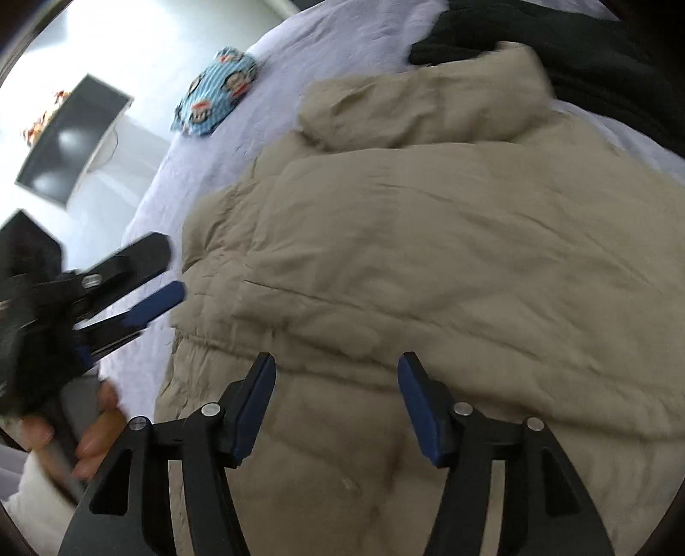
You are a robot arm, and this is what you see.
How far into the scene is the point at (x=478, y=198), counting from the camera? 120 millimeters
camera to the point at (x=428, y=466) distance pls 110 millimeters
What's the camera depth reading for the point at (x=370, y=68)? 274 millimeters
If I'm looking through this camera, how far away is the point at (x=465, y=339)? 109 millimeters
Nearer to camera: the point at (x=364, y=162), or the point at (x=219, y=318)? The point at (x=364, y=162)
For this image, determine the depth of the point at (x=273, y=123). 342 millimeters
